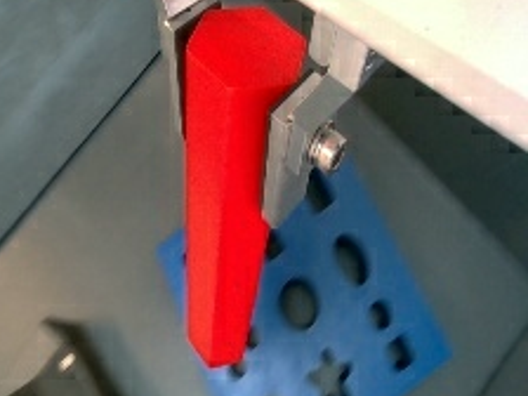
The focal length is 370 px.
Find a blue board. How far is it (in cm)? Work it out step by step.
Position in the image: (293, 354)
Endpoints: (209, 378), (408, 271)
Apparent size = √((408 − 209)² + (378 − 271)²) = 226 px
Real size ≈ 22.4 cm
Depth = focal length × real size / apparent size = 370 × 22.4 / 226 = 36.7 cm
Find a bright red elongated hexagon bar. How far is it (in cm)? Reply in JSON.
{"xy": [239, 64], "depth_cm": 12.1}
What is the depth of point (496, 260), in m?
0.412
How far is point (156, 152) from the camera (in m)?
0.508
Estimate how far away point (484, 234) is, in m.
0.419
